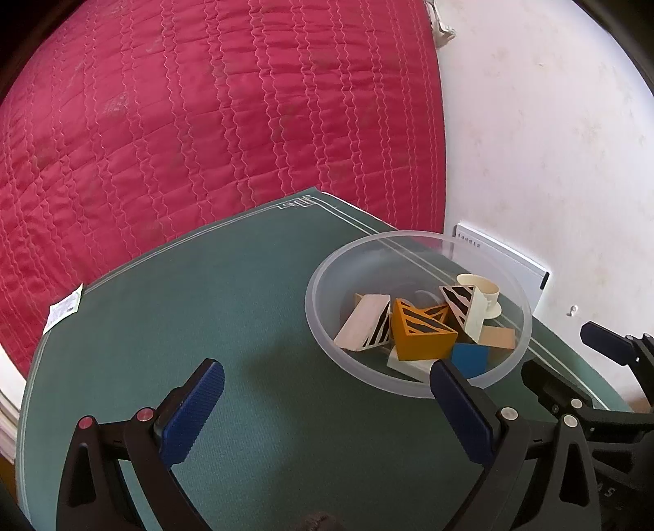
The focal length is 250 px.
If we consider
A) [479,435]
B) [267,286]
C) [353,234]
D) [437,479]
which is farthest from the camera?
[353,234]

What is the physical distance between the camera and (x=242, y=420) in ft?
0.592

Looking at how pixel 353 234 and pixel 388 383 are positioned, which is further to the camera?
pixel 353 234

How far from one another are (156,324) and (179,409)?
0.280 metres

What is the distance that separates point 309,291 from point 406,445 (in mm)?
164

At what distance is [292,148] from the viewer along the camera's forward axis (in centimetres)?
52.1

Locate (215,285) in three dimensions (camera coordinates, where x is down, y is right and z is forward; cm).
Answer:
(-0.3, -15.9, 33.3)

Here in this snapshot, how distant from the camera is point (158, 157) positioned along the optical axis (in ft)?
1.280

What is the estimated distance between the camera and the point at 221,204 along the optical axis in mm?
513

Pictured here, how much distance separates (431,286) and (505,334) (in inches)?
4.34

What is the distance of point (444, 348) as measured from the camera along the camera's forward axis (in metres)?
0.175

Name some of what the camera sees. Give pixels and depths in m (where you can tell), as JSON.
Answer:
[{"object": "red quilted cover", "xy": [204, 122], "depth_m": 0.399}, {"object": "small paper tag", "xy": [63, 308]}, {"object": "clear plastic bowl", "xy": [322, 282]}, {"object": "orange striped wedge", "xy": [420, 332], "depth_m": 0.179}, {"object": "blue block", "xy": [470, 358], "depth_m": 0.163}, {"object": "white wall", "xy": [552, 143]}]

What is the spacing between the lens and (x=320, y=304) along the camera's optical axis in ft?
0.784

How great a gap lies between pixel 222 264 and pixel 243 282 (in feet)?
0.243

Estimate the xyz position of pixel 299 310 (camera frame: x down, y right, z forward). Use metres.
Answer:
(0.026, -0.031, 0.277)

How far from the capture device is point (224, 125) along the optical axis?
1.384 ft

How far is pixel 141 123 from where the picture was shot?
0.326 meters

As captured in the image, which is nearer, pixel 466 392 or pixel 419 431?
pixel 466 392
